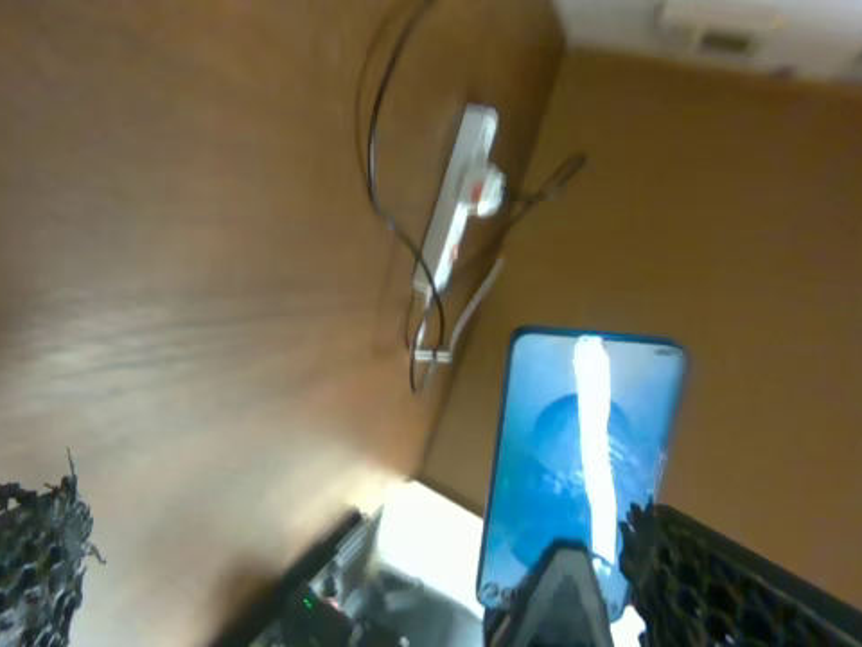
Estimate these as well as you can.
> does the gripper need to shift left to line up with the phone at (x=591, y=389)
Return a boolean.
False
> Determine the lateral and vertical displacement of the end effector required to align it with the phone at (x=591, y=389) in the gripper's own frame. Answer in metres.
Right 0.103 meters, then down 0.072 meters.
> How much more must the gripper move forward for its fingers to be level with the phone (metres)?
0.157 meters.
